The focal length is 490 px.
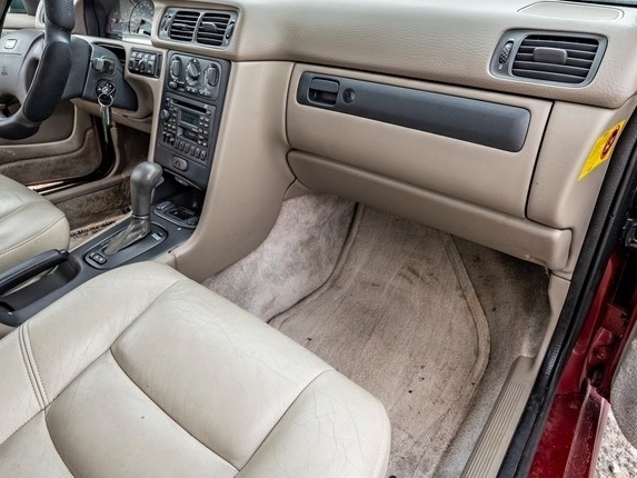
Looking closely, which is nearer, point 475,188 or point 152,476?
point 152,476

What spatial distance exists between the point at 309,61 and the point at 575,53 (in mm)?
661

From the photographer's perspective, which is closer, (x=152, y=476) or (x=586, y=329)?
(x=152, y=476)

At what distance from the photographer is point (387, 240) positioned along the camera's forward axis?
1.77 m

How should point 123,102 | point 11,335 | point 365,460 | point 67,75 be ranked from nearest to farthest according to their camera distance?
1. point 365,460
2. point 11,335
3. point 67,75
4. point 123,102

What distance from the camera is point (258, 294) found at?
1706mm

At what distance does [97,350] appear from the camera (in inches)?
35.0

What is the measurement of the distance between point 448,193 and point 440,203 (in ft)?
0.16

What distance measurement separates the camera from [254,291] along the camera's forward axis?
1701 mm

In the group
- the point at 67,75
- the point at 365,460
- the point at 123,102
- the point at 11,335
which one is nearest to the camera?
the point at 365,460

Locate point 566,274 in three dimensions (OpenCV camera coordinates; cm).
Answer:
(57, 7, 116)

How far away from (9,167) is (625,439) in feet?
7.42

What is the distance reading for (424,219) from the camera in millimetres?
1349

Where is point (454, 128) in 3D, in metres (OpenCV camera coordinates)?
(0.30, -0.25, 1.07)

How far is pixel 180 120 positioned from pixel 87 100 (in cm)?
39

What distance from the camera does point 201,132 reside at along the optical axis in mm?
1399

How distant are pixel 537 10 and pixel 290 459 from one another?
3.23ft

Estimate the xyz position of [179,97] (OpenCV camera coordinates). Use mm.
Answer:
(-420, -430, 1437)

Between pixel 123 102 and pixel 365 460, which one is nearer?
pixel 365 460

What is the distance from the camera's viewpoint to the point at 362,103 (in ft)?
3.96

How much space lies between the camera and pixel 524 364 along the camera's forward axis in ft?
4.30

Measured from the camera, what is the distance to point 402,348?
1.55 meters

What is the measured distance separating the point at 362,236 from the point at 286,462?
1.17 metres
